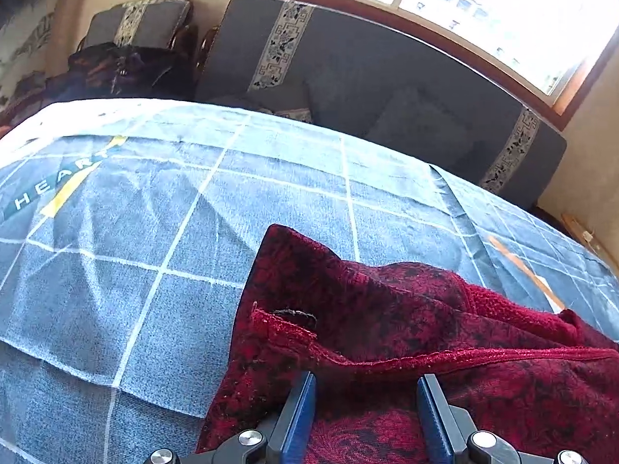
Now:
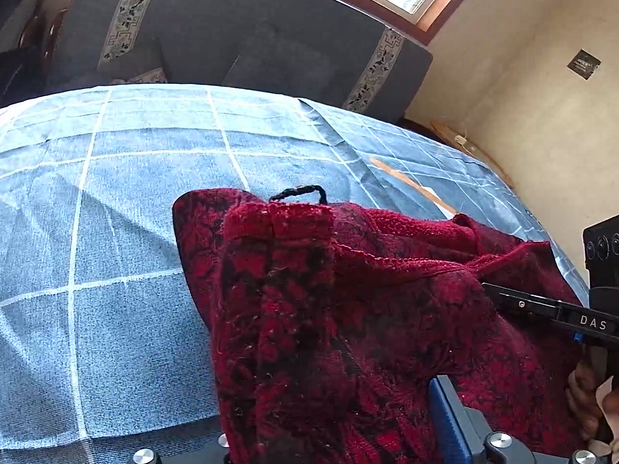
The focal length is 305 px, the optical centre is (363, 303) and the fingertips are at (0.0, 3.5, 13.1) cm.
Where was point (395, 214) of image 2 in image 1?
[497, 295]
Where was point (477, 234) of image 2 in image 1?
[580, 333]
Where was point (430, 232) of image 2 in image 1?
[529, 321]
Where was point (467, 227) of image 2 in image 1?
[571, 324]
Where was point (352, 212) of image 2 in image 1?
[449, 283]
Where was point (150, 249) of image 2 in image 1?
[245, 263]
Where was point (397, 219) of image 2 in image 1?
[497, 300]
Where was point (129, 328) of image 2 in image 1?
[199, 322]
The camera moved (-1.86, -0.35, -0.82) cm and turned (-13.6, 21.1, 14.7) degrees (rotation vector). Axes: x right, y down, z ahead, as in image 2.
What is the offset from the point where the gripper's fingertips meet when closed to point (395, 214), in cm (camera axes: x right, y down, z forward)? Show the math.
Match in image 1: (497, 295)
Lens distortion: too large to triangulate
Depth by eye: about 23.9 cm
Right of the camera: about 2.6 cm
Down from the camera: about -7.2 cm
From the fingertips = (right, down, depth) - fingertips = (2.6, -7.2, 23.9) - (0.0, 3.5, 13.1) = (2.6, -10.7, 10.8) cm
Between the fingers? no
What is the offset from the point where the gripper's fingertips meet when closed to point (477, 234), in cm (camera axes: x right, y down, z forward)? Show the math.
Match in image 1: (580, 333)
Lens distortion: too large to triangulate
Depth by eye: about 32.3 cm
Right of the camera: about 12.9 cm
Down from the camera: about -7.8 cm
From the fingertips = (right, down, depth) - fingertips = (12.9, -7.8, 32.3) - (0.0, 3.5, 13.1) = (12.9, -11.3, 19.2) cm
Between the fingers? no
